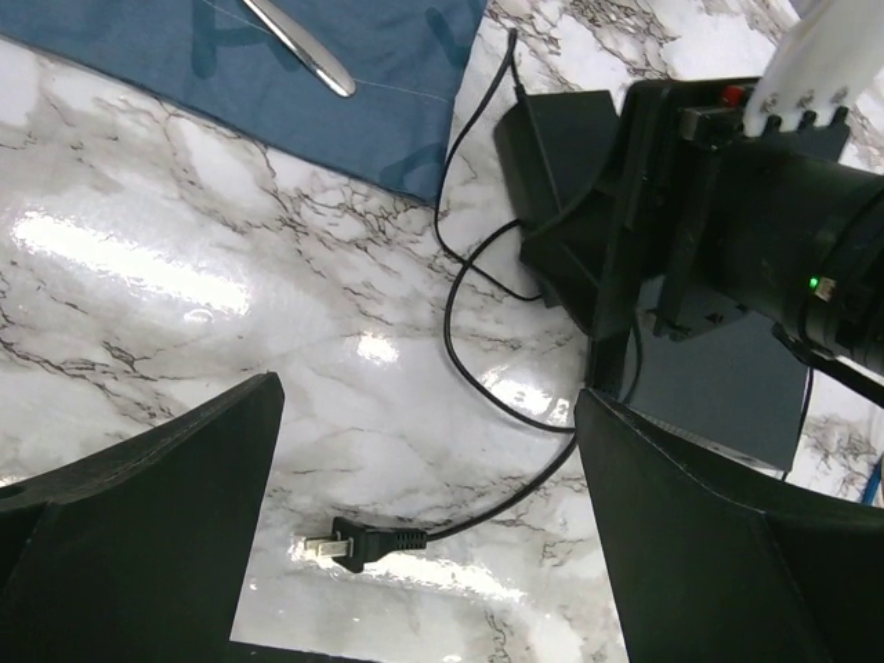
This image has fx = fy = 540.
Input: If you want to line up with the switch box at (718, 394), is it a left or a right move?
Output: right
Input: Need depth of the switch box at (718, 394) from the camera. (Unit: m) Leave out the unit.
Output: 0.326
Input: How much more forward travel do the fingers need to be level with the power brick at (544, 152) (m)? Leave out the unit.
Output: 0.163
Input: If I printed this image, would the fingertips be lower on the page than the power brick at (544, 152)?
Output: yes
